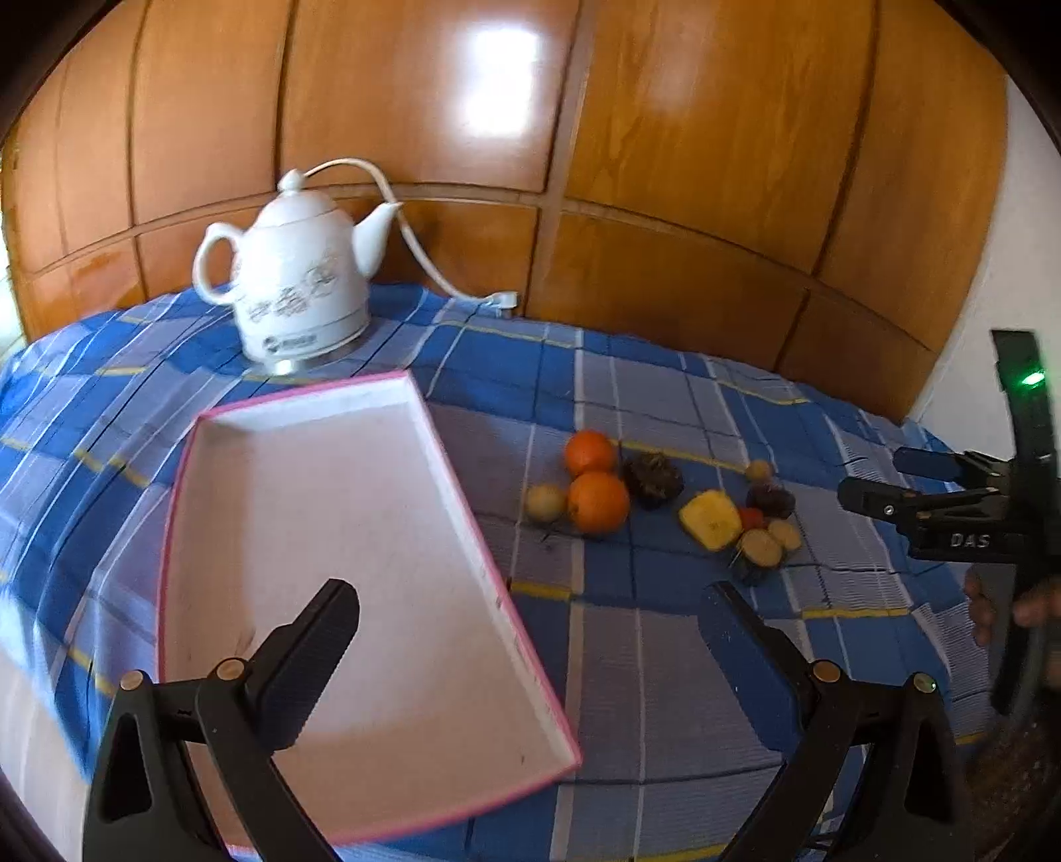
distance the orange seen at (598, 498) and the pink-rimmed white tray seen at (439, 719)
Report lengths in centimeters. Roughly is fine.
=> 16 centimeters.
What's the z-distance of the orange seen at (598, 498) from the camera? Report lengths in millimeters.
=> 253 millimeters.
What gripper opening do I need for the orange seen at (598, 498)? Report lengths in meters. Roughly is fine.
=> 0.04 meters.
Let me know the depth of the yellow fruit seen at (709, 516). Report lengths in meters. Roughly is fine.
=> 0.28 meters.
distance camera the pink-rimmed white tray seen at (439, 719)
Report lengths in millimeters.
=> 165 millimeters.
